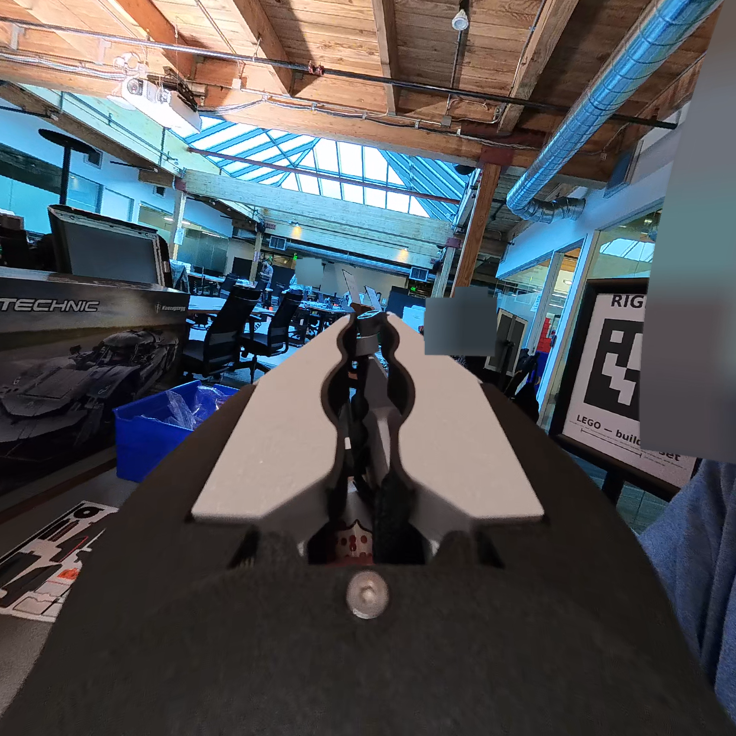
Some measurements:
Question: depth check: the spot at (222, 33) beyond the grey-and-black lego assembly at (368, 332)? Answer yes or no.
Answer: Yes.

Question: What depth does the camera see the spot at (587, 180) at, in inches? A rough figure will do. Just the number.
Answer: 146

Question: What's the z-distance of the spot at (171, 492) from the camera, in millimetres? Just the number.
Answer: 69

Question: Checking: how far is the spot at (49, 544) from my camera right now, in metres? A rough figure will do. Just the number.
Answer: 0.38

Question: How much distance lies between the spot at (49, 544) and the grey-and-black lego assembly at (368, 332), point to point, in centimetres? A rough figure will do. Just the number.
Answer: 45

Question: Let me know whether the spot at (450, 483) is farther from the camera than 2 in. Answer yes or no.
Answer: Yes.

